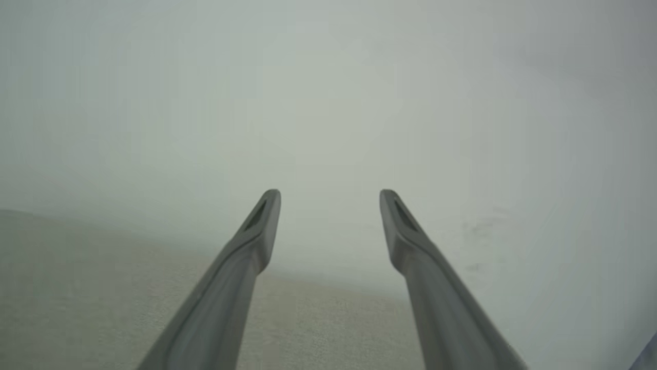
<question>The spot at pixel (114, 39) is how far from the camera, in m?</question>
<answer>It's about 0.538 m away.</answer>
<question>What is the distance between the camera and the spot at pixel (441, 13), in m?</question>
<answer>It's roughly 0.462 m from the lens.</answer>
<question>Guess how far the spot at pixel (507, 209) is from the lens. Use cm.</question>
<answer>The depth is 52.1 cm.</answer>
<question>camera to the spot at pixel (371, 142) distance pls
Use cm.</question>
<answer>Around 52.2 cm.</answer>
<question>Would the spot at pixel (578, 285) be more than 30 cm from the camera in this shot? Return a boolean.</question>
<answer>True</answer>
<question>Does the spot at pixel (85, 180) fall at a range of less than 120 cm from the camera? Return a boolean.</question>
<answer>True</answer>
